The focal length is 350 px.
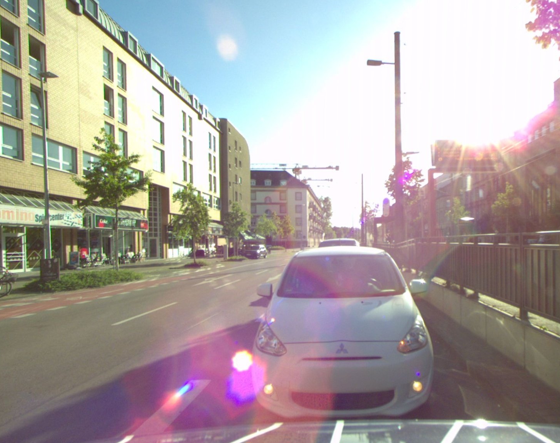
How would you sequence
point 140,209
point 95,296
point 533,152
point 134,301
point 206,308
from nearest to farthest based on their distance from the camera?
point 206,308, point 134,301, point 95,296, point 140,209, point 533,152

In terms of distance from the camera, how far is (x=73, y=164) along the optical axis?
1028 inches

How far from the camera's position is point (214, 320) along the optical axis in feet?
26.6

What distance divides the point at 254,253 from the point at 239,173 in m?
22.3

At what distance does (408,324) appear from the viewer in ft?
9.92

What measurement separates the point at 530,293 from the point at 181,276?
65.4 ft

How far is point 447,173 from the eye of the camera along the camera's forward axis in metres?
8.10

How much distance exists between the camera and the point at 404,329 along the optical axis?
295 cm

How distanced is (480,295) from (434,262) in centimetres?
266

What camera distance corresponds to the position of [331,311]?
3403 millimetres

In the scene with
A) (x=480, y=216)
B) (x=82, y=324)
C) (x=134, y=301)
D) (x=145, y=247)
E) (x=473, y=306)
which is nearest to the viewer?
(x=473, y=306)

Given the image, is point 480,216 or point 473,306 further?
point 480,216

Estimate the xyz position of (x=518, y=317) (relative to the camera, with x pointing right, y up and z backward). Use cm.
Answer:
(272, -109, -354)

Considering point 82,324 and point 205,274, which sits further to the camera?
point 205,274

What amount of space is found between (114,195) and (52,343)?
44.0 ft

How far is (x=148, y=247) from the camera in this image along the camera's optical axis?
121 feet

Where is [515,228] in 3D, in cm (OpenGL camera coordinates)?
(3277, -82, -4383)

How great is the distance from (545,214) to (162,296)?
50335 millimetres

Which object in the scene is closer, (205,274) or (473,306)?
(473,306)

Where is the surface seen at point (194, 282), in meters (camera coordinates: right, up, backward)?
(-3.83, -2.94, -17.54)

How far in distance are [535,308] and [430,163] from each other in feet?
19.6

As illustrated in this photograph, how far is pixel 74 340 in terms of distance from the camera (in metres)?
7.30

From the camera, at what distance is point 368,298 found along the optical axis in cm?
441
